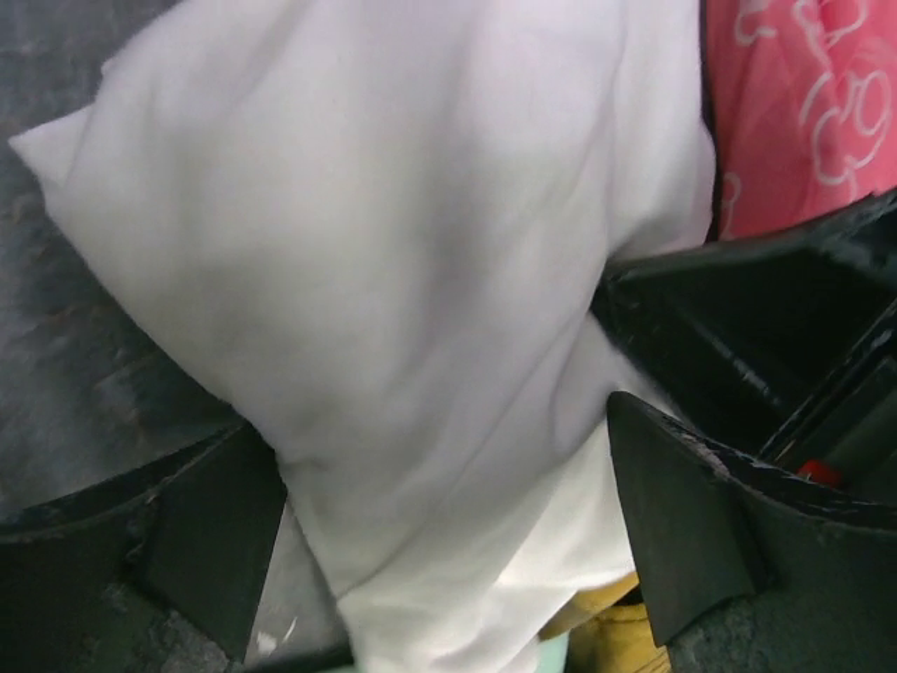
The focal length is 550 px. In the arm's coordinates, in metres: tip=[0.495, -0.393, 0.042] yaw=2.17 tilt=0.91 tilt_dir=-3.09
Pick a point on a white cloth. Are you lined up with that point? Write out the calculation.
White cloth: at (356, 206)
Where the gripper would land, going straight down: (448, 406)
Error right in the picture ≈ -0.033 m
Error up in the picture ≈ 0.051 m
Picture right, in the arm's axes = (cos(yaw), sin(yaw)) = (cos(2.17), sin(2.17)) = (-0.564, 0.826)
Picture up, in the arm's axes = (-sin(yaw), cos(yaw)) = (-0.826, -0.564)
Move = error right × picture right + error up × picture up = -0.033 × (-0.564, 0.826) + 0.051 × (-0.826, -0.564) = (-0.024, -0.056) m
Goal = tip + move = (0.495, -0.393) + (-0.024, -0.056) = (0.471, -0.449) m
Length of the move = √((-0.024)² + (-0.056)²) = 0.061 m
Lined up (within 0.02 m)? 0.061 ≥ 0.02, so no
